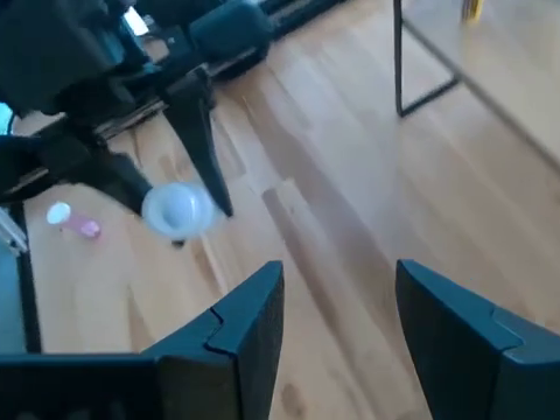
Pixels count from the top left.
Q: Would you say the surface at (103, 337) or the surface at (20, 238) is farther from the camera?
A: the surface at (20, 238)
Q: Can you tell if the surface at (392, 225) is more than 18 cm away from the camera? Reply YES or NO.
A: YES
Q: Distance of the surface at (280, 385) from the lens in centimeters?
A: about 36.9 cm
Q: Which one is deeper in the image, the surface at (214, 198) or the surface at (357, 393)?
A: the surface at (357, 393)
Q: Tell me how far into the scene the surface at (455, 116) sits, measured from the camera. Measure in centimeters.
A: about 42.5 cm
